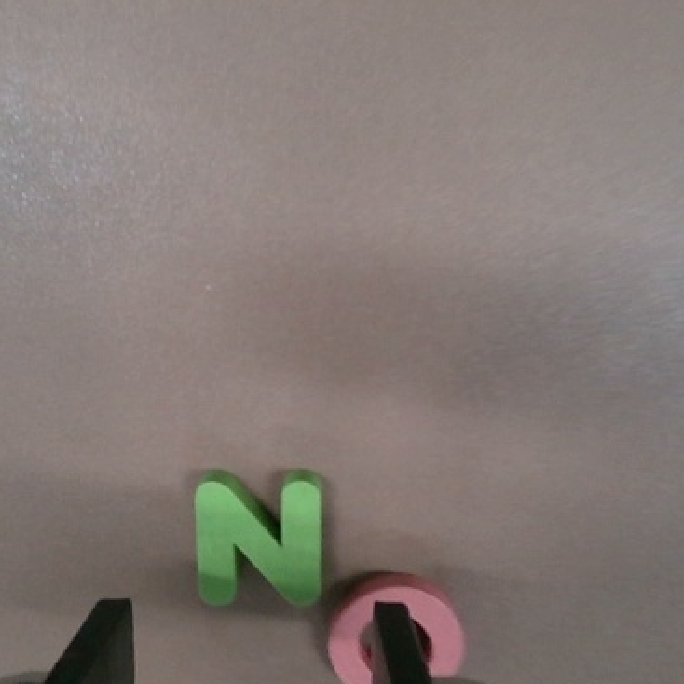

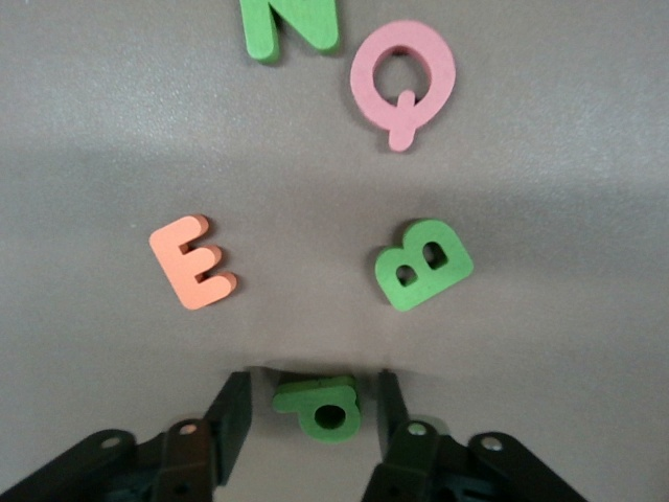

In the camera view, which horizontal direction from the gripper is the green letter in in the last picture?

right

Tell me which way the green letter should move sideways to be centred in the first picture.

right

